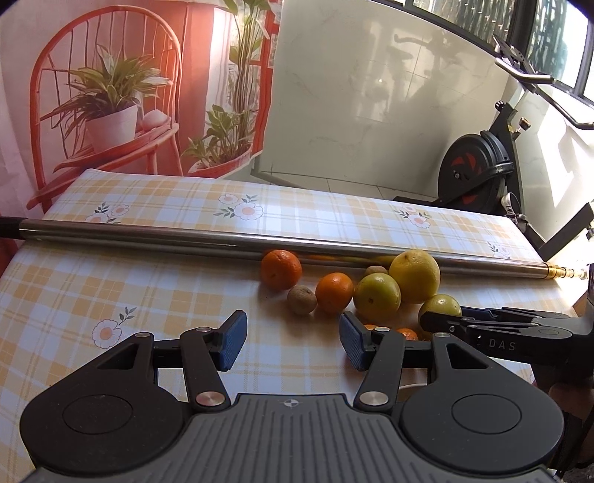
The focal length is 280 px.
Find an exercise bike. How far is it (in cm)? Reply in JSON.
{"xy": [479, 167], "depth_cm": 97.6}
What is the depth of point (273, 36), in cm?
79.9
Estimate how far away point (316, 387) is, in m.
0.205
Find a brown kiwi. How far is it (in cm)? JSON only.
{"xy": [302, 300], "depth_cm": 24.3}
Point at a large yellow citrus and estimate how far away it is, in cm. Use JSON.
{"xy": [414, 276], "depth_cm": 25.0}
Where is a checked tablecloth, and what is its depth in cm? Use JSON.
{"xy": [111, 275], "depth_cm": 24.6}
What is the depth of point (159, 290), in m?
0.246
